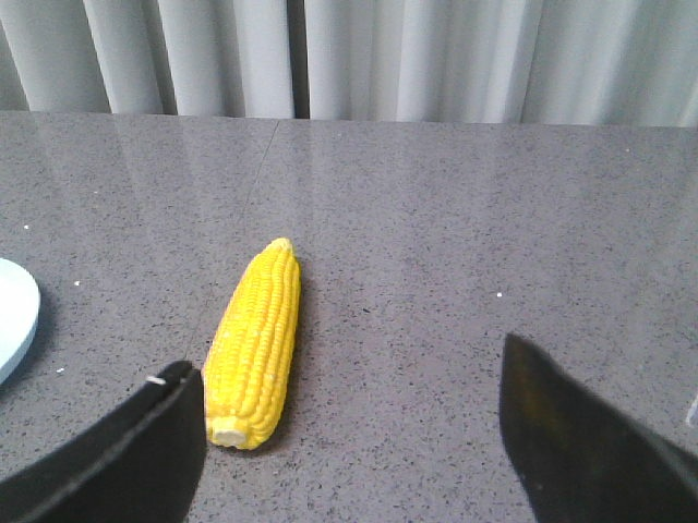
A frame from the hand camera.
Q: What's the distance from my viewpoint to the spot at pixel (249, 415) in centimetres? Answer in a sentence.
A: The camera is separated from the spot at pixel (249, 415) by 29.1 cm.
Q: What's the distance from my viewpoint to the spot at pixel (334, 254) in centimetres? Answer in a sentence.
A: The camera is separated from the spot at pixel (334, 254) by 46.7 cm.
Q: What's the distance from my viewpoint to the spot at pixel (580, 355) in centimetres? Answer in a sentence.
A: The camera is separated from the spot at pixel (580, 355) by 37.3 cm.
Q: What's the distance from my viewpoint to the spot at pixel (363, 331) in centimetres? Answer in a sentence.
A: The camera is separated from the spot at pixel (363, 331) by 39.1 cm.
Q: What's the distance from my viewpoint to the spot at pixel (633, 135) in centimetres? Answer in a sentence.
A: The camera is separated from the spot at pixel (633, 135) by 66.3 cm.
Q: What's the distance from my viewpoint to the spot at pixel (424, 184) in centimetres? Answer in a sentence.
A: The camera is separated from the spot at pixel (424, 184) by 56.6 cm.
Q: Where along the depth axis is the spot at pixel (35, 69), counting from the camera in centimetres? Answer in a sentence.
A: The camera sees the spot at pixel (35, 69) at a depth of 69.5 cm.
